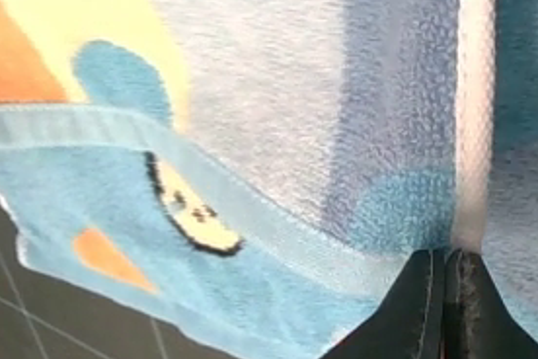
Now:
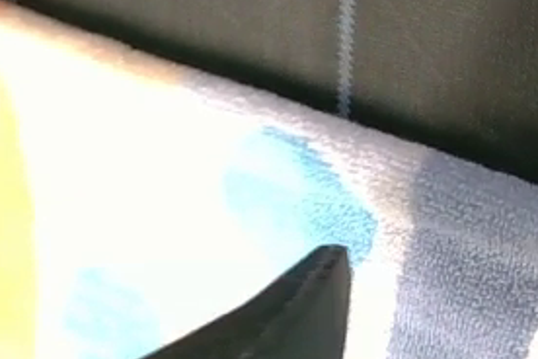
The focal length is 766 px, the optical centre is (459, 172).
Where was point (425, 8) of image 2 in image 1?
out of view
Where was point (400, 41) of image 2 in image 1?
out of view
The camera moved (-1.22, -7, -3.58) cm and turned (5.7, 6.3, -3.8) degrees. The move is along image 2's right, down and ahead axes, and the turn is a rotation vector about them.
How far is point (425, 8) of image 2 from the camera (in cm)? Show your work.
Match in image 1: out of view, so can't triangulate
Depth ~ 15.0 cm
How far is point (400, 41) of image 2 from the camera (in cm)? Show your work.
Match in image 1: out of view, so can't triangulate
Depth ~ 15.6 cm
